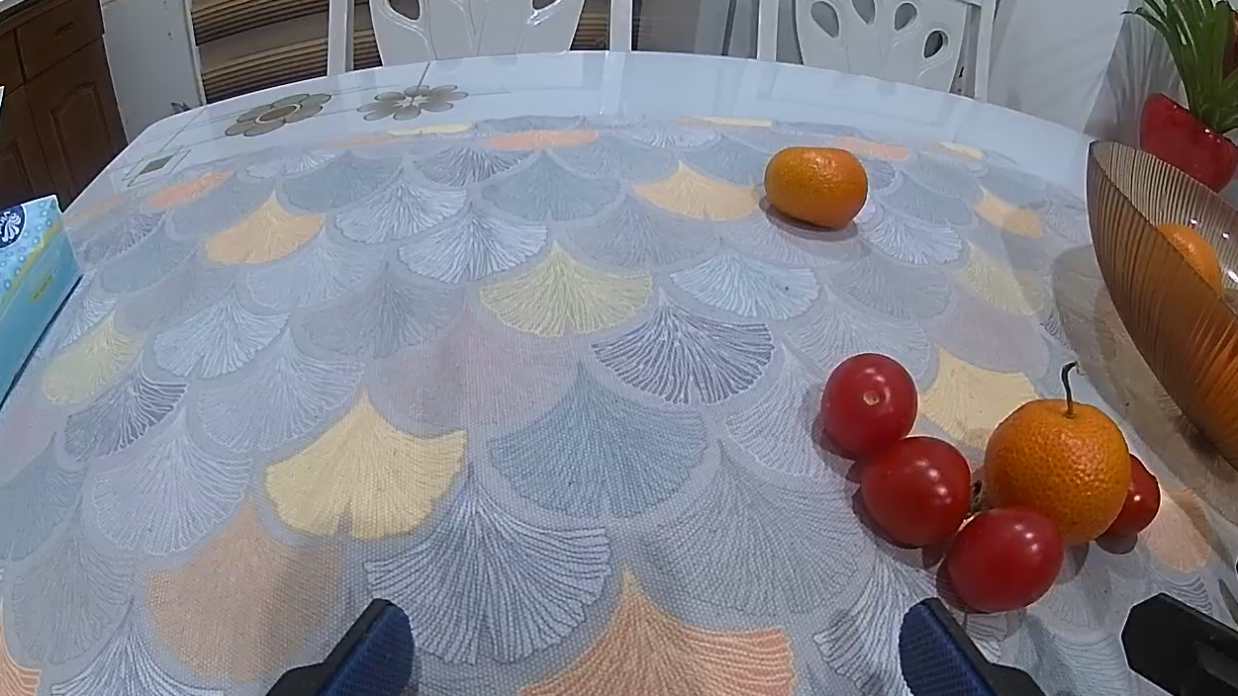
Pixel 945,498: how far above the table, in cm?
About 1.8cm

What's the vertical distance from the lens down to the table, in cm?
About 12.5cm

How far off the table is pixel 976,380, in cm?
About 0.0cm

